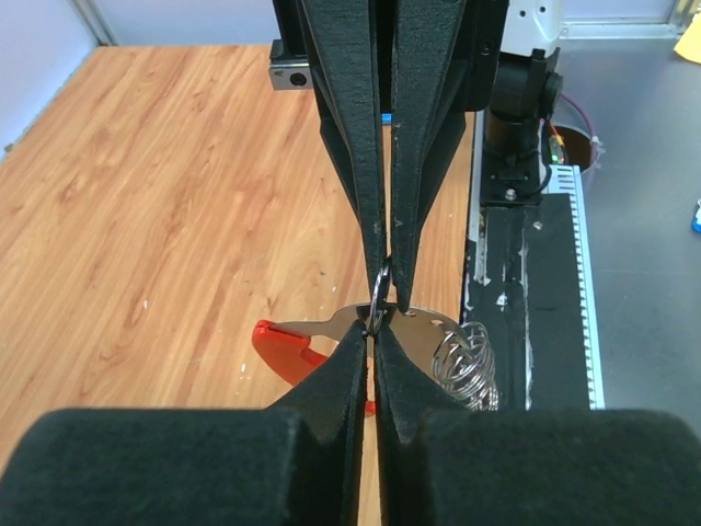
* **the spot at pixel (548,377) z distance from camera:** 42.9cm
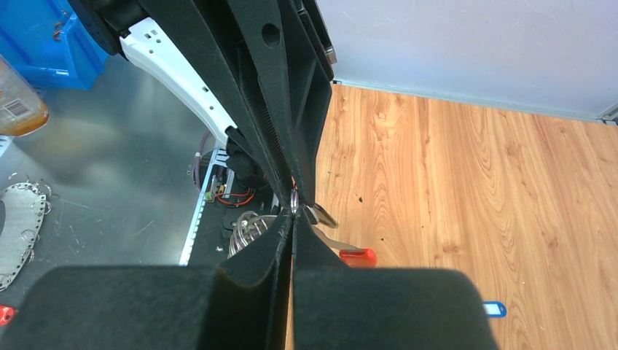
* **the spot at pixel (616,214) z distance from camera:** 56.2cm
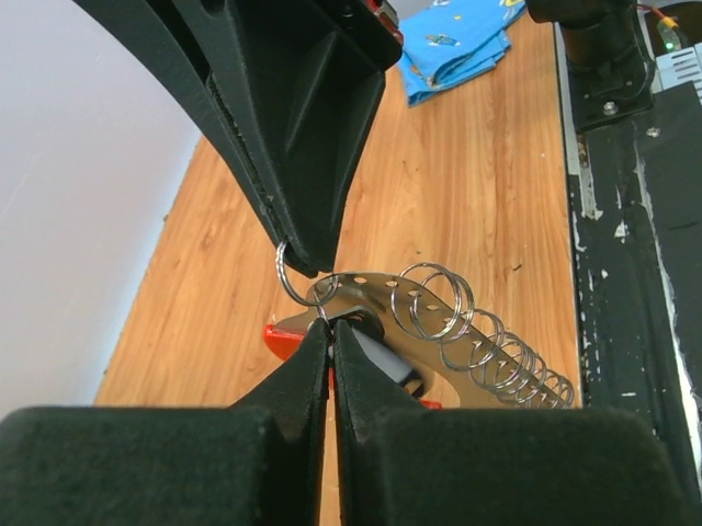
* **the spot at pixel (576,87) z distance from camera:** 51.9cm
